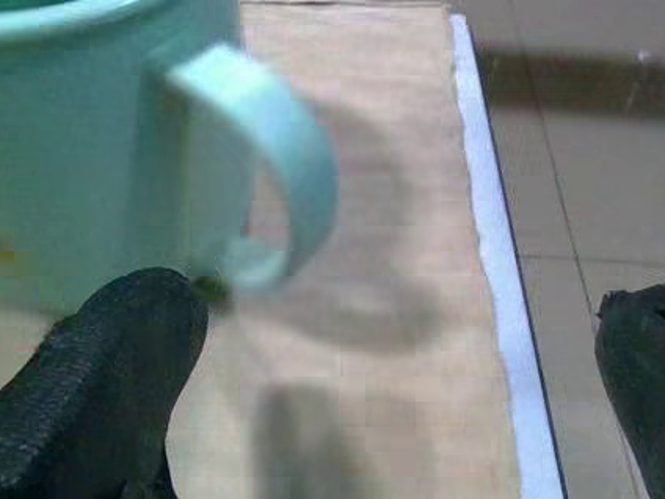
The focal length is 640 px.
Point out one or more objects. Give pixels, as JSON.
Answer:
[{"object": "mug", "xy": [27, 110]}]

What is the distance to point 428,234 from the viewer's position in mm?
181

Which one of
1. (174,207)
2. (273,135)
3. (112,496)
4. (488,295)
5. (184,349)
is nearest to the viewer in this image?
(112,496)

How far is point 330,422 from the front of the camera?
14.7cm

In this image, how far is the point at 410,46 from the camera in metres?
0.231

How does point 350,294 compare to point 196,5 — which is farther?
point 350,294

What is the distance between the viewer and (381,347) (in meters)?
0.159

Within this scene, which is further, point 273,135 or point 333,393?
point 333,393

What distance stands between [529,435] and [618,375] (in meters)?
0.062

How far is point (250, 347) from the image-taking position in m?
0.158

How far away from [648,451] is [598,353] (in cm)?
1.9

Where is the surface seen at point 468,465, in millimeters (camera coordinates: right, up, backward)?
(31, -49, -143)

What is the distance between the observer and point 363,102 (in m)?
0.212

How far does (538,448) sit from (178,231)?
0.098 metres

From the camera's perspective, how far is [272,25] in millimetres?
234

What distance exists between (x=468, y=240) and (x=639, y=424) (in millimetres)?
98

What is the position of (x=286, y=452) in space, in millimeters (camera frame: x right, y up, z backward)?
(-10, -46, -143)

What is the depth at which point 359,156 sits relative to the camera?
0.198 m
